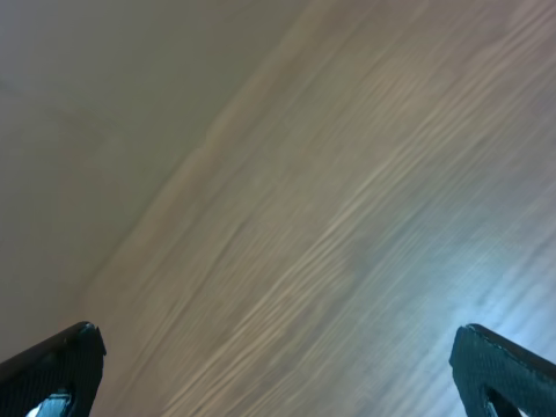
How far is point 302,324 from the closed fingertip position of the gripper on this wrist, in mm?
309

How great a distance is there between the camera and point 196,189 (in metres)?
0.636

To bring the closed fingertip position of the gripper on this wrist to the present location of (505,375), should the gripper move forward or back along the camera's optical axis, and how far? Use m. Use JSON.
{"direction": "back", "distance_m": 0.020}

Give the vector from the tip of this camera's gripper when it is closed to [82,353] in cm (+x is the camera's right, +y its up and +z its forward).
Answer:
(-4.5, 0.1, -0.8)

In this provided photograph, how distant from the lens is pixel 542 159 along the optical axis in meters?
0.305

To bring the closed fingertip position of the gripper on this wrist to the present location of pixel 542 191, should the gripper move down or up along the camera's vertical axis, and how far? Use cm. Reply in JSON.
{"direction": "up", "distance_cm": 4.8}

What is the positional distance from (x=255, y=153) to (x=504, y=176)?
1.127 feet

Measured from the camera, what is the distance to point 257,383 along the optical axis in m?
0.397

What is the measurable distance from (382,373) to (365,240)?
0.413ft

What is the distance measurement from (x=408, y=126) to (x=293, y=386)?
294 millimetres

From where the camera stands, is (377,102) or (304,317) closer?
(304,317)

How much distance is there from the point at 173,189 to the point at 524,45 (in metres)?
0.558

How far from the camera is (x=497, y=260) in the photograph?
0.975 feet

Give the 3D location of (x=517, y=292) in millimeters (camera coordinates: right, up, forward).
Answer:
(179, -63, 280)

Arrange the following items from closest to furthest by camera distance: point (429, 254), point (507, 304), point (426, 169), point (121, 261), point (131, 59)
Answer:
point (507, 304), point (429, 254), point (426, 169), point (131, 59), point (121, 261)

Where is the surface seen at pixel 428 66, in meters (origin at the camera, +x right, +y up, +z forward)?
(0.170, 0.160, 0.422)

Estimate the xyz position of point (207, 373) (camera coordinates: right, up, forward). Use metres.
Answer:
(-0.084, -0.197, 0.449)

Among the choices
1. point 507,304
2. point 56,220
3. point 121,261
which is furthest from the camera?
point 121,261

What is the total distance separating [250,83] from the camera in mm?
665

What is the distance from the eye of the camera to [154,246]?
2.141ft

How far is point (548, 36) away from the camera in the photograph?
1.132 feet

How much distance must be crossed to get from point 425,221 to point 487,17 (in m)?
0.237

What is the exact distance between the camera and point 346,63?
51.6 centimetres

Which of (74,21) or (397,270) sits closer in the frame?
(397,270)

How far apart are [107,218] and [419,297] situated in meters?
0.583

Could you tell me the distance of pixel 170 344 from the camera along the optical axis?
516 mm

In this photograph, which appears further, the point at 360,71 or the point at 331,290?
the point at 360,71
